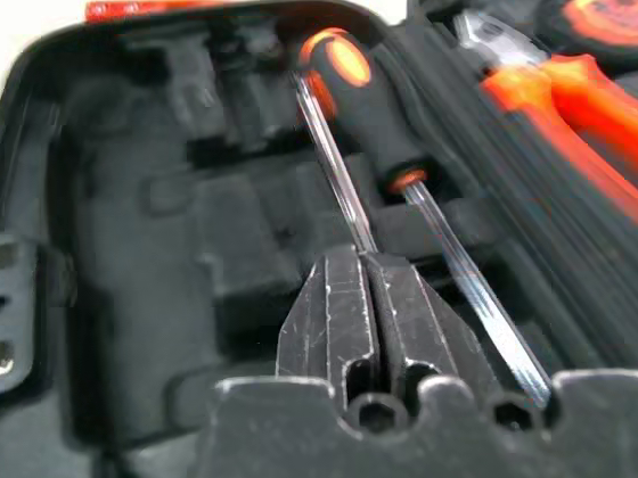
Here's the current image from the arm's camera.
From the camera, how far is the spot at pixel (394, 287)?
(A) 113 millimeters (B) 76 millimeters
(B) 76 millimeters
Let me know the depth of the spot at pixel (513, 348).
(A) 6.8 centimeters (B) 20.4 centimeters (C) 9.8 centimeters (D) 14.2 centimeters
(C) 9.8 centimeters
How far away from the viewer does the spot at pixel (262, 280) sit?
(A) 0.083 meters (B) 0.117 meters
(B) 0.117 meters
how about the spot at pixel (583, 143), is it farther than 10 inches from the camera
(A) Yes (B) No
(B) No
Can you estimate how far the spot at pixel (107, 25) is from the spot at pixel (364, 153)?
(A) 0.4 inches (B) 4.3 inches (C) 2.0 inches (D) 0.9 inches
(B) 4.3 inches
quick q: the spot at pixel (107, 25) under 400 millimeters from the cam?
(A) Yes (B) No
(A) Yes
